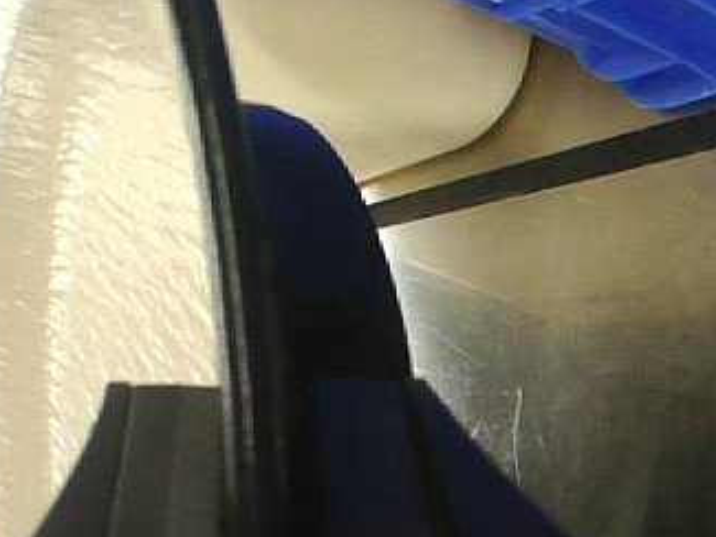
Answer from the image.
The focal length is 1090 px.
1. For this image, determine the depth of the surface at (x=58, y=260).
Depth: 24 cm.
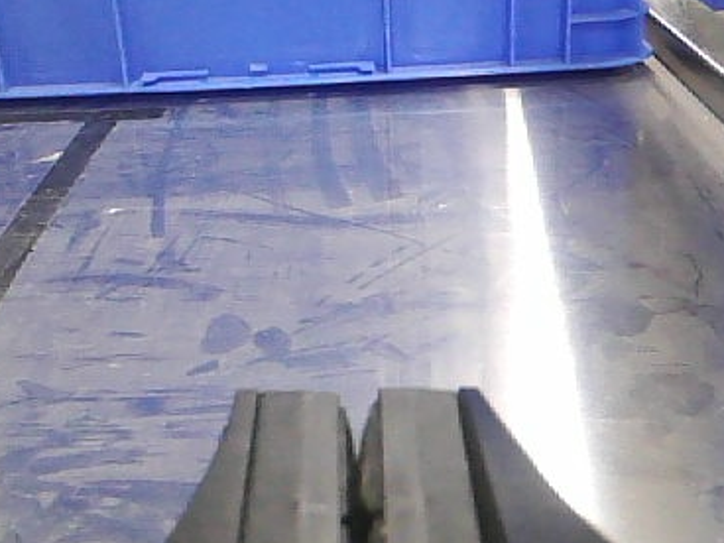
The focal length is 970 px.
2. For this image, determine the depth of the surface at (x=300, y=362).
Depth: 29 cm.
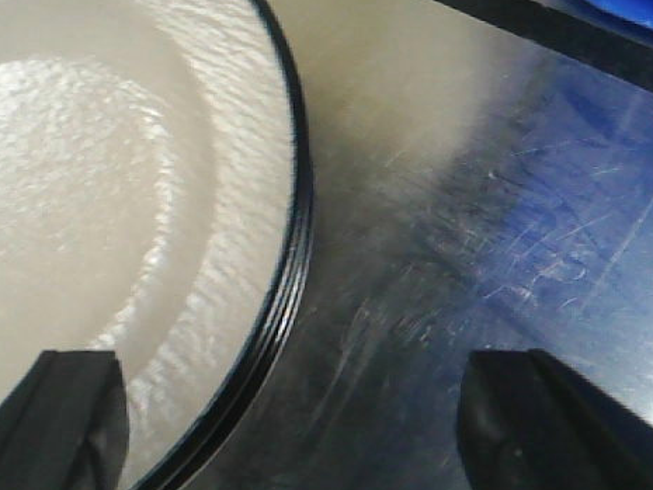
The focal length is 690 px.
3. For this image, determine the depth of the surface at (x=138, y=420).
Depth: 18 cm.
